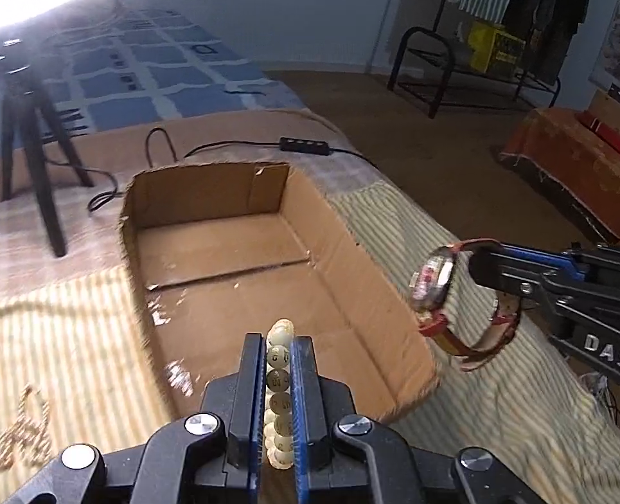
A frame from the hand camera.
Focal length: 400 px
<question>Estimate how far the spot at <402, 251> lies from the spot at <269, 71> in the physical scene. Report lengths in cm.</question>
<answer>About 162.0 cm apart.</answer>
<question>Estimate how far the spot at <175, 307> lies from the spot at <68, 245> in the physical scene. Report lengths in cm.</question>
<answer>About 13.5 cm apart.</answer>
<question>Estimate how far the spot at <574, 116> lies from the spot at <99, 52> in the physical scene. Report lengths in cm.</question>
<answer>About 194.0 cm apart.</answer>
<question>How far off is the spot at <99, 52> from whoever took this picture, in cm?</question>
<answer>Looks like 76.8 cm.</answer>
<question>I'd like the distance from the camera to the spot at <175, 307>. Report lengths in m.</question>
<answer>It's 0.302 m away.</answer>
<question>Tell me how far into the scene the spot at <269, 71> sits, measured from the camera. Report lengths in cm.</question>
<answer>Around 175.6 cm.</answer>
